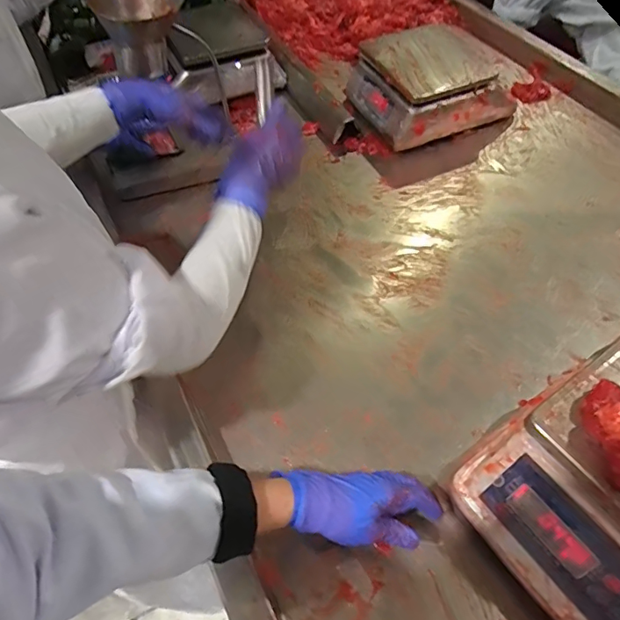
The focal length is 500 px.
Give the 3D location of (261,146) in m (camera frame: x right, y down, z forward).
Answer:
(-0.058, -0.196, 0.592)

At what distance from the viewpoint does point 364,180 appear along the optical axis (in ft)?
2.999

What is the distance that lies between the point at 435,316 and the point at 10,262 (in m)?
0.549

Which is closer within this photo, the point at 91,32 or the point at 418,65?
the point at 418,65

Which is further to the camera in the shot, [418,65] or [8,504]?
[418,65]

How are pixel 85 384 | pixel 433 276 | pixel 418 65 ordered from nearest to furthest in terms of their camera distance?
pixel 85 384, pixel 433 276, pixel 418 65

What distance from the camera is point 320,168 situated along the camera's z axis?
933mm

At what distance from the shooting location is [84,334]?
387 mm

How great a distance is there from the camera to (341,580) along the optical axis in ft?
1.696

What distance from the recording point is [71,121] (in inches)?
25.53

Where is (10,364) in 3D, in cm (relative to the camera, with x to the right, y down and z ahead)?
(-22.0, 4.0, 36.5)

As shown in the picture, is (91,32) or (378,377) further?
(91,32)

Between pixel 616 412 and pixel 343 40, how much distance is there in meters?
1.050

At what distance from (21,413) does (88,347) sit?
0.078m

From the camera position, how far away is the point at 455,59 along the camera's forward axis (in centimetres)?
92.3

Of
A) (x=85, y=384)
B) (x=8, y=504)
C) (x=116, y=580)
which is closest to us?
(x=8, y=504)

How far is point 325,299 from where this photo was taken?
750 millimetres

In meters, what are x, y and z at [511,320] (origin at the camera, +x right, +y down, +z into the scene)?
(0.296, 0.015, 0.727)

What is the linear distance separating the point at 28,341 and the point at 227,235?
21.9 centimetres

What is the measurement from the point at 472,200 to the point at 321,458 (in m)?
0.534

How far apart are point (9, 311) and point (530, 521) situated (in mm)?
488

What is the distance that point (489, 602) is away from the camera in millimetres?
507

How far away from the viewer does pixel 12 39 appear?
2.611ft
